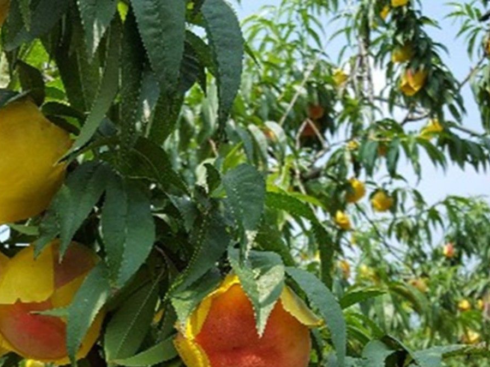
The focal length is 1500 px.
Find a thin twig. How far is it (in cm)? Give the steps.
Location: (298, 91)
Edges: (280, 126), (317, 57)
Apparent span = √((317 − 280)² + (126 − 57)²) = 78 px
True span ≈ 18.8 cm
Depth = focal length × true span / apparent span = 1500 × 18.8 / 78 = 361.5 cm
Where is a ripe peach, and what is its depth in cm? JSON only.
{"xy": [254, 353], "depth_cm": 103.7}
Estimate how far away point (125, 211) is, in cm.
107.0
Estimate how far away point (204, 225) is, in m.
1.07
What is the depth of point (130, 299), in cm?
110.5
